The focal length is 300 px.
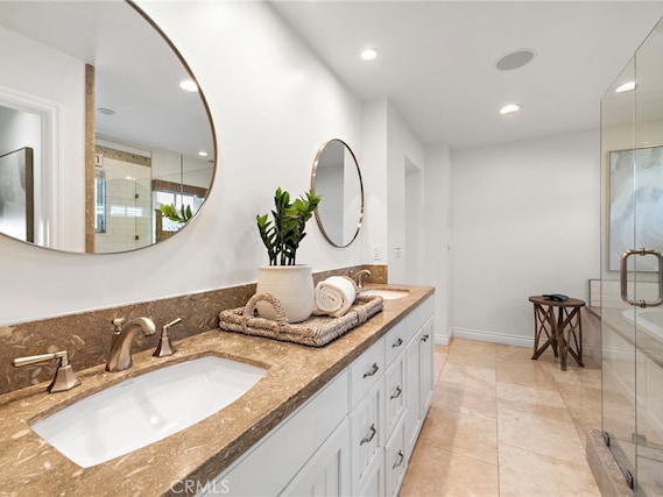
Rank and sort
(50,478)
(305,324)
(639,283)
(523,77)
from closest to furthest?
(50,478) → (305,324) → (639,283) → (523,77)

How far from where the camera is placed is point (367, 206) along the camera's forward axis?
2380 millimetres

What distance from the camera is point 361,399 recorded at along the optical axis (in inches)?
38.9

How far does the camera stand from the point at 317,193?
71.5 inches

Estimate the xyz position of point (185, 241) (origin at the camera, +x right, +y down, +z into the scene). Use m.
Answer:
(-0.50, -0.02, 1.05)

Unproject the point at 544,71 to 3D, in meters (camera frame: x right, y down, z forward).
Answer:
(1.43, -1.19, 2.00)

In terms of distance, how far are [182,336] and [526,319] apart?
362cm

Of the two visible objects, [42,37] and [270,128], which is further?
[270,128]

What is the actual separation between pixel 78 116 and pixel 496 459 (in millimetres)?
2340

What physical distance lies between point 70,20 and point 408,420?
1.96 metres

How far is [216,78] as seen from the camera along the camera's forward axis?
3.89 ft

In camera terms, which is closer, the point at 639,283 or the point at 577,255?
the point at 639,283

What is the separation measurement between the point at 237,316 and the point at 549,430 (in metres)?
2.11

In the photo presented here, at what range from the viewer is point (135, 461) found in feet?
1.45

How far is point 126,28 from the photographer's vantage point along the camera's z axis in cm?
89

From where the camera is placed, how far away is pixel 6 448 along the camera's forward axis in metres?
0.48

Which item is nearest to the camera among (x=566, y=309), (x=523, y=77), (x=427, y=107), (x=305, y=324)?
(x=305, y=324)

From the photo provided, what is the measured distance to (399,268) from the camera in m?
2.62

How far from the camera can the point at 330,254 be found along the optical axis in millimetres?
1916

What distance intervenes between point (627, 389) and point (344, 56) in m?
2.44

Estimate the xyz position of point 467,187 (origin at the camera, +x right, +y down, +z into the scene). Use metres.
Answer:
(1.67, -0.74, 3.66)

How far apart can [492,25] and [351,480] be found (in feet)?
7.02

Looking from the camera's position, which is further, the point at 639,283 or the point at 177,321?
the point at 639,283
